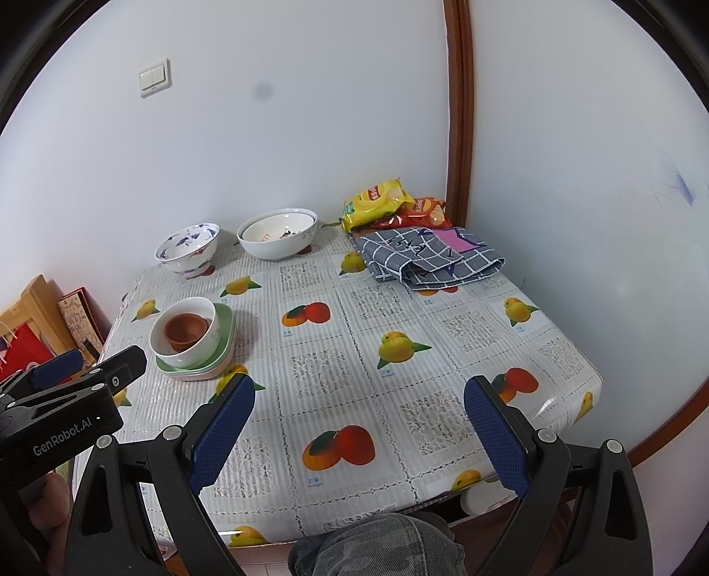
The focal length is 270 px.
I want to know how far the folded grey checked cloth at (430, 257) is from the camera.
Approximately 541 mm.
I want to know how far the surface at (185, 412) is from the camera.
Approximately 306 mm.
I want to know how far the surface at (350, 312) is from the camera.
Approximately 463 mm.
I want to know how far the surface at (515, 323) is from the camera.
Approximately 422 mm.
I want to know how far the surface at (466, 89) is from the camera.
Approximately 549 mm.
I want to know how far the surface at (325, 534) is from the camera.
Approximately 208 mm.
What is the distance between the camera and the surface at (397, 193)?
Approximately 616 mm.
